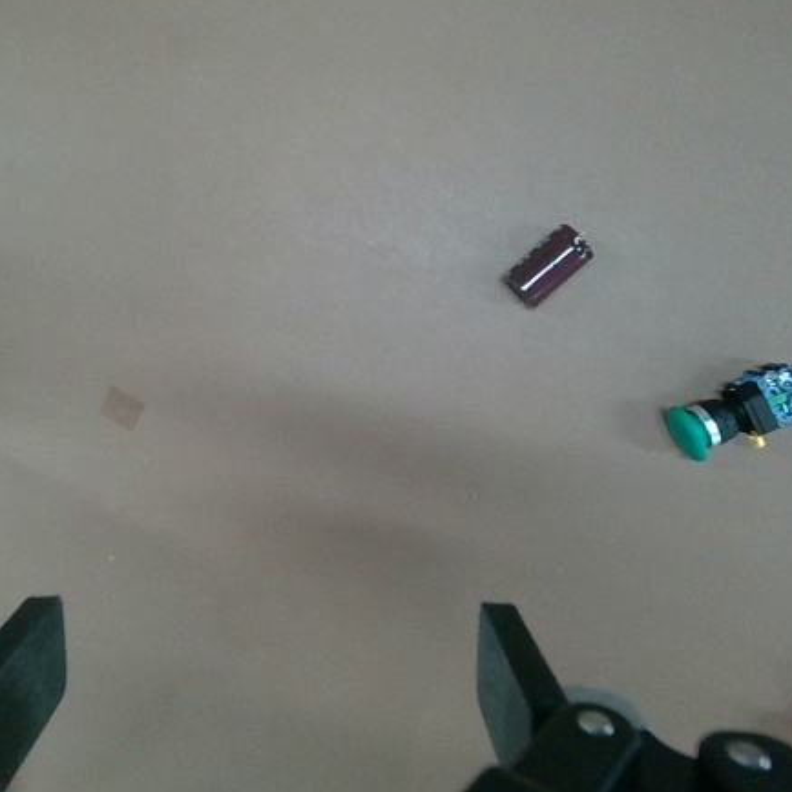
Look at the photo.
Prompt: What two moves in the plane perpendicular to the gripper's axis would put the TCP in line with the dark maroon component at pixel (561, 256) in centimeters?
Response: Right 16 centimeters, up 9 centimeters

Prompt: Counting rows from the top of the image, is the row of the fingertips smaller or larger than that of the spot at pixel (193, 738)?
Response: Smaller

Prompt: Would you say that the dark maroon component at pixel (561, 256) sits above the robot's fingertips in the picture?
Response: Yes

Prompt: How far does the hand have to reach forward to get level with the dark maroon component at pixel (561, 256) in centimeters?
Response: 30 centimeters

